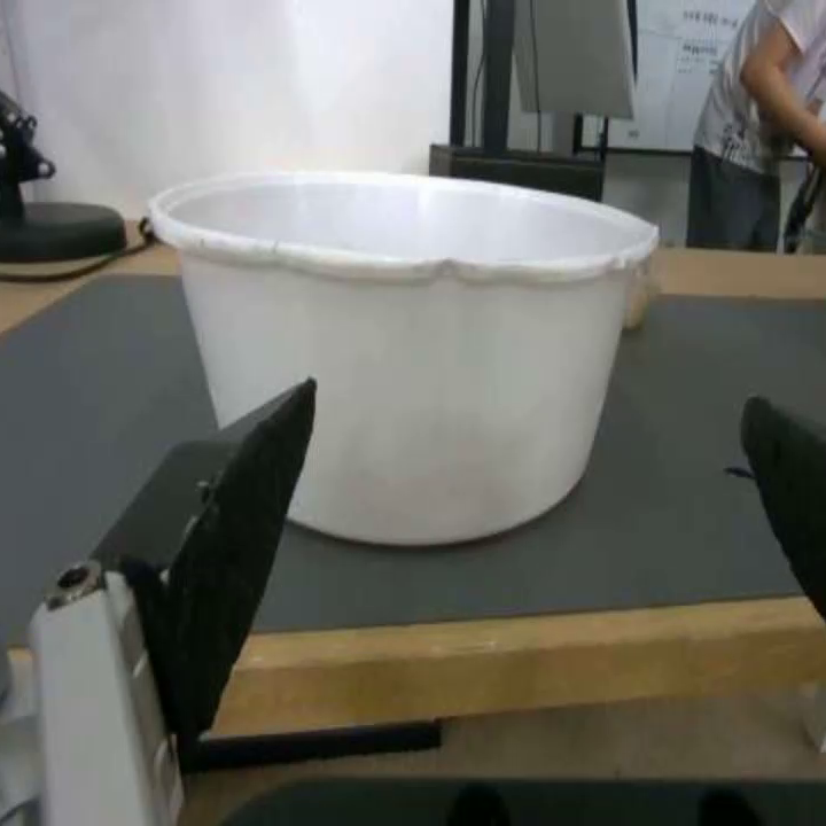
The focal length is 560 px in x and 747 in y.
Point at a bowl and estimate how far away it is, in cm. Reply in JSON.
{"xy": [415, 345], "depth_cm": 18.8}
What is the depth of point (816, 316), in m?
0.57
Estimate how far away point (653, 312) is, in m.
0.53
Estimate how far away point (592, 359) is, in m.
0.23
